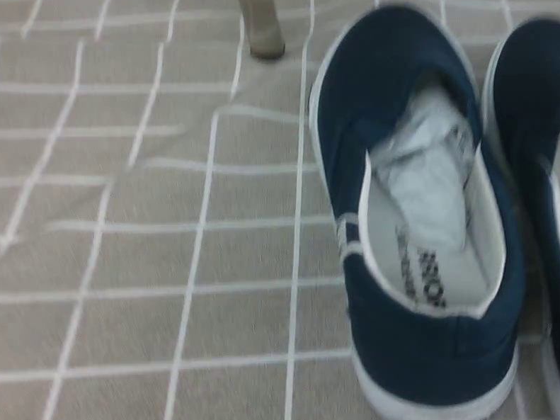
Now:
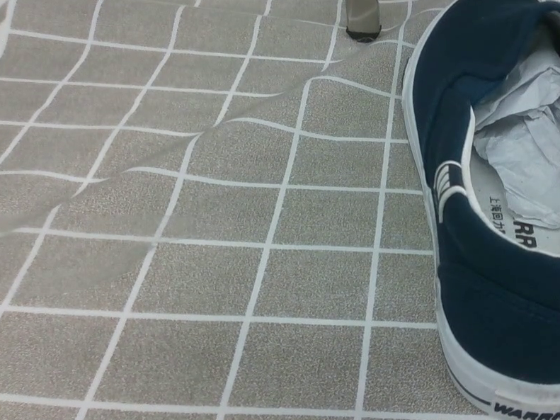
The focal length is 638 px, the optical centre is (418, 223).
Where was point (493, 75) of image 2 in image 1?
[386, 118]
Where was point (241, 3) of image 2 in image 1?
[143, 29]
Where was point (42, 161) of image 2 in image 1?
out of view
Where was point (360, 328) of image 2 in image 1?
[284, 363]
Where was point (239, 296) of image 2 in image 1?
[167, 343]
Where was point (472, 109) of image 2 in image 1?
[368, 156]
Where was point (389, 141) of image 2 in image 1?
[301, 169]
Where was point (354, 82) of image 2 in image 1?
[263, 108]
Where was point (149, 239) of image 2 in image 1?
[75, 295]
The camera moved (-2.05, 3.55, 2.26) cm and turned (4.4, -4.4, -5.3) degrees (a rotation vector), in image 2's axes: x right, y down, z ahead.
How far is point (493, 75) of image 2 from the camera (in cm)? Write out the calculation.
In image 1: (386, 118)
Lens distortion: small
Corrected for the turn = (386, 118) rotated by (-4.4, 4.4, 5.3) degrees = (443, 168)
Parallax in y = 168 - 75 = 93 px
Pixels from centre = 168 - 223 = -55 px
Depth = (focal length * move down - pixels from centre * move ahead) / parallax = (638 * 3.55 - (-55) * 2.26) / 93 = (2264.9 - (-124.3)) / 93 = 2389.2 / 93 = 25.7 cm
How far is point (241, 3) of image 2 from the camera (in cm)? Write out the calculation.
In image 1: (143, 29)
Lens distortion: small
Corrected for the turn = (143, 29) rotated by (-4.4, 4.4, 5.3) degrees = (220, 65)
Parallax in y = 65 - 3 = 62 px
Pixels from centre = 65 - 223 = -158 px
Depth = (focal length * move down - pixels from centre * move ahead) / parallax = (638 * 3.55 - (-158) * 2.26) / 62 = (2264.9 - (-357.08)) / 62 = 2621.98 / 62 = 42.3 cm
